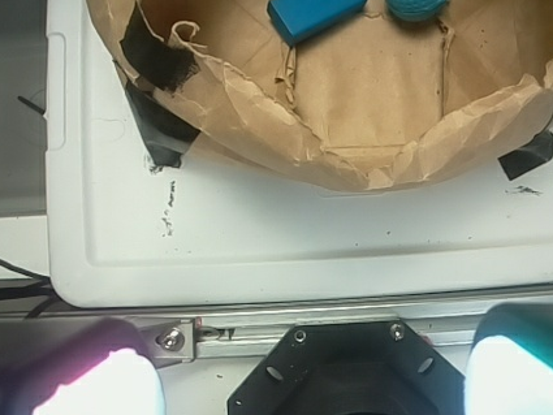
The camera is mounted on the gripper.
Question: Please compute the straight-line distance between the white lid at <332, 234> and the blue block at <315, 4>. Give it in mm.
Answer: about 149 millimeters

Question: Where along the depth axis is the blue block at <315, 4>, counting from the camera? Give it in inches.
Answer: about 10.6 inches

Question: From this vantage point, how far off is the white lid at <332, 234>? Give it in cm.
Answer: about 27.9 centimeters

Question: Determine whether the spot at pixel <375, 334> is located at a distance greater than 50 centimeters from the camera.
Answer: no

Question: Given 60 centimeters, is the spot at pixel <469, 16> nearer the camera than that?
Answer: yes

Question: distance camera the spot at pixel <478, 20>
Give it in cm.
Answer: about 27.6 centimeters

